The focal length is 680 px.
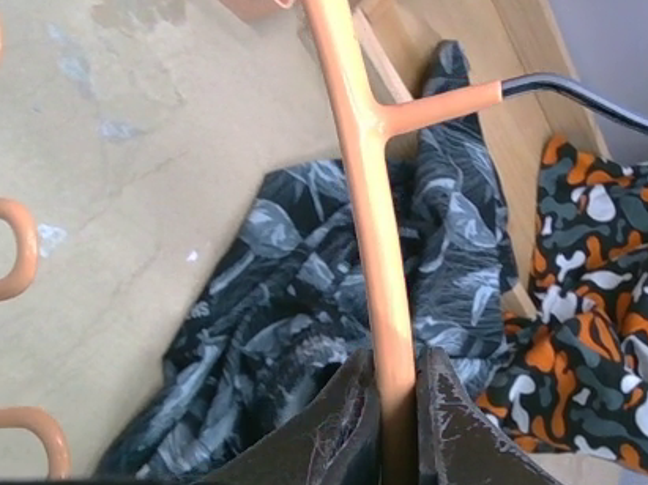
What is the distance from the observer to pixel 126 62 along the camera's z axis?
1.339 feet

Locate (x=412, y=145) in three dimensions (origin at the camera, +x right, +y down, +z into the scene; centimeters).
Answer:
(6.7, -7.2, 50.5)

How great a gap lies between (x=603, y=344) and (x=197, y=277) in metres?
0.345

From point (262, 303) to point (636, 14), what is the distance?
498mm

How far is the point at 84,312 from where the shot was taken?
0.396 m

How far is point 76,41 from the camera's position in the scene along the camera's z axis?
1.279 ft

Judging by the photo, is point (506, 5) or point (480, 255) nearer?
point (480, 255)

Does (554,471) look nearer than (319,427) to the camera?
No

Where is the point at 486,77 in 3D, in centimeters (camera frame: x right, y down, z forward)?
(15.5, -15.7, 63.2)

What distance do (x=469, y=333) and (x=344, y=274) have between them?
0.105 meters

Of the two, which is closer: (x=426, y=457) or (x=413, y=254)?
(x=426, y=457)

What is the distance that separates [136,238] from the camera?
1.358 feet

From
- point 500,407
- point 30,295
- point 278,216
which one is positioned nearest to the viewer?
point 30,295

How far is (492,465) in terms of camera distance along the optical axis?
0.079 m

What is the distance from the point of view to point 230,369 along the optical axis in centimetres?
40.6

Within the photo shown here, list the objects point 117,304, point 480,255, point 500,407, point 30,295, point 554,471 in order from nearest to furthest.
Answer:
point 30,295 → point 117,304 → point 480,255 → point 500,407 → point 554,471

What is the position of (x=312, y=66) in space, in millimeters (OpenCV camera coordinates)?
(-6, -126, 497)

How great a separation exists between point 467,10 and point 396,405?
57.0 centimetres

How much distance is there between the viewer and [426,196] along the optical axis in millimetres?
474

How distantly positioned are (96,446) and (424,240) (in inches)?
9.47

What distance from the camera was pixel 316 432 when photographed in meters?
0.094

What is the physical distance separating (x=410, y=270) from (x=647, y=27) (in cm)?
40.8

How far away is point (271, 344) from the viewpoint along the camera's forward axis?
0.414 metres
